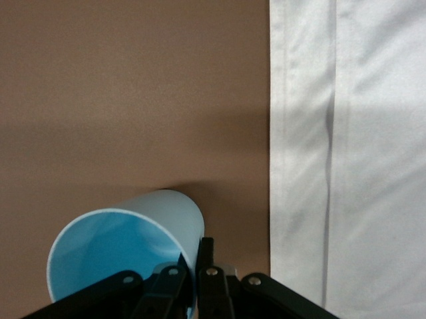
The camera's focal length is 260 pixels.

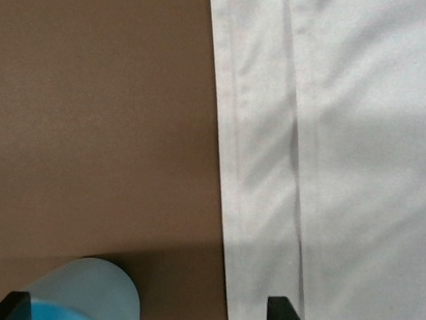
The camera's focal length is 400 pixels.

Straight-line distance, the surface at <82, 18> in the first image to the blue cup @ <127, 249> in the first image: 0.17 m.
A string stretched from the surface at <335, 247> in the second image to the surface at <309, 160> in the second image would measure 0.05 m.
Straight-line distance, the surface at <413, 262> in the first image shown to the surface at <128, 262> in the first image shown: 0.22 m.
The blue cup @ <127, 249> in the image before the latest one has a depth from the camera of 0.19 m.
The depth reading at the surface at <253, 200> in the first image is 0.20 m.
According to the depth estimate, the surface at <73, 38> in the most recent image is 0.22 m from the camera.
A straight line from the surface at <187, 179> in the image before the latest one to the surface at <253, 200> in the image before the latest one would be 0.05 m long.
